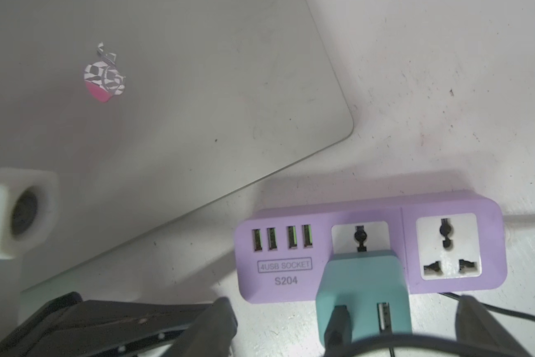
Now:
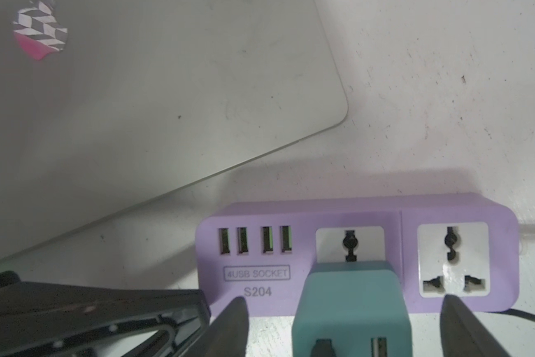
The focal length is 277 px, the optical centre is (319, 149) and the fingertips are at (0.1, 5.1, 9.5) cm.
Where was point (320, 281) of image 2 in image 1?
[336, 269]
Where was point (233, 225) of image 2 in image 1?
[264, 226]
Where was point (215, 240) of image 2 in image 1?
[250, 239]
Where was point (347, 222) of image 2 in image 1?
[357, 219]
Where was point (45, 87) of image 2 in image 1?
[110, 124]
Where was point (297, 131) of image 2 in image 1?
[312, 146]
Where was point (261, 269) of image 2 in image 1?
[288, 262]
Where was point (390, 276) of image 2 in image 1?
[393, 260]
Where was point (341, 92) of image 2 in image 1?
[347, 111]
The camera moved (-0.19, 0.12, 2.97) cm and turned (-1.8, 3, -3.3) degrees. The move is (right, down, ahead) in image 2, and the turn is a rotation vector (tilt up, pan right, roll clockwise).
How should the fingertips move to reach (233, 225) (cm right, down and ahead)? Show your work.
Match in image 1: (264, 226)
Lens distortion: small
Corrected for the turn = (264, 226) rotated by (1.8, -3, 3.3) degrees = (245, 214)
Shift in x = 245 - 233 = 12 px
Pixels from centre = 245 - 319 = -74 px
Depth = (focal length * move right - pixels from centre * move ahead) / shift = (277 * (-0.19) - (-74) * 2.97) / 12 = (-52.63 - (-219.78)) / 12 = 167.15 / 12 = 13.9 cm
Right of the camera ≈ -4.3 cm
Down from the camera ≈ 3.6 cm
From the fingertips = (right, down, depth) - fingertips = (-4.3, 3.6, 13.9) - (0.1, 5.1, 9.5) = (-4.4, -1.5, 4.4) cm
Between the fingers? no
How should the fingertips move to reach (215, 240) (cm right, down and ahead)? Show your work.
Match in image 1: (250, 239)
Lens distortion: small
Corrected for the turn = (250, 239) rotated by (1.8, -3, 3.3) degrees = (230, 226)
Shift in x = 230 - 215 = 15 px
Pixels from centre = 230 - 319 = -89 px
Depth = (focal length * move right - pixels from centre * move ahead) / shift = (277 * (-0.19) - (-89) * 2.97) / 15 = (-52.63 - (-264.33)) / 15 = 211.7 / 15 = 14.1 cm
Right of the camera ≈ -5.3 cm
Down from the camera ≈ 4.3 cm
From the fingertips = (right, down, depth) - fingertips = (-5.3, 4.3, 14.1) - (0.1, 5.1, 9.5) = (-5.4, -0.8, 4.6) cm
Between the fingers? no
